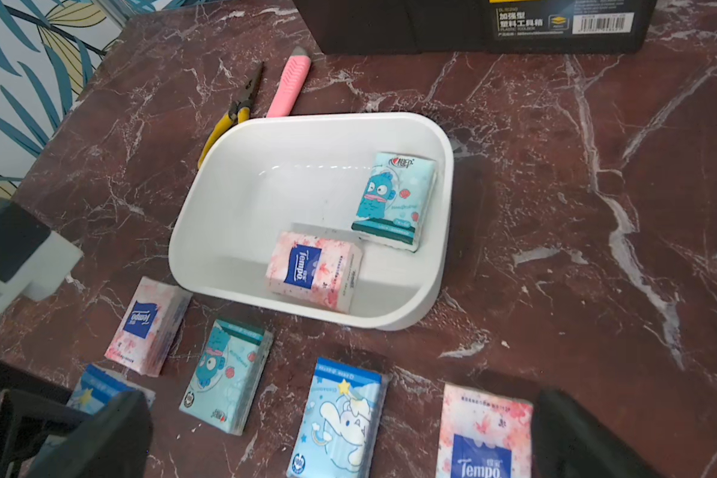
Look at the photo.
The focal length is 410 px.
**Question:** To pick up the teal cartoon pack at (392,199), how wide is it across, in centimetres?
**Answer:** 5.5 cm

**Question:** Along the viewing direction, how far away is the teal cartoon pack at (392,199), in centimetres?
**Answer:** 34.0 cm

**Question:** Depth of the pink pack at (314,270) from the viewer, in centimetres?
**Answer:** 33.8 cm

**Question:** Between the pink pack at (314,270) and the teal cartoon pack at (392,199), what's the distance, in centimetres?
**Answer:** 8.5 cm

